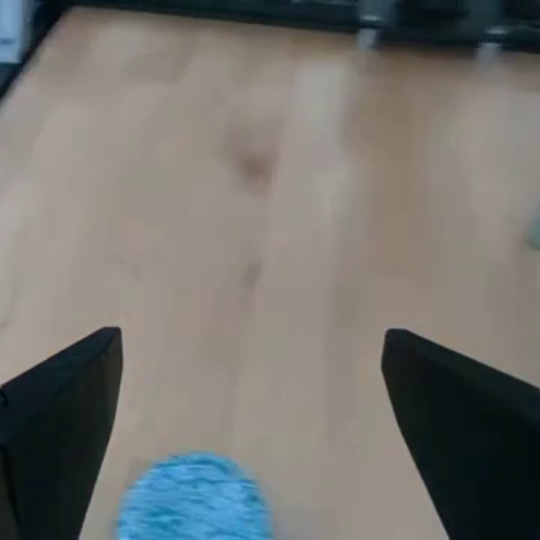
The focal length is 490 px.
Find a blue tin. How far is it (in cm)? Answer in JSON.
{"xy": [191, 504], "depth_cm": 19.5}
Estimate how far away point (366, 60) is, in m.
0.434
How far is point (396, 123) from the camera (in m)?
0.386
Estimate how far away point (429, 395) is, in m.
0.088
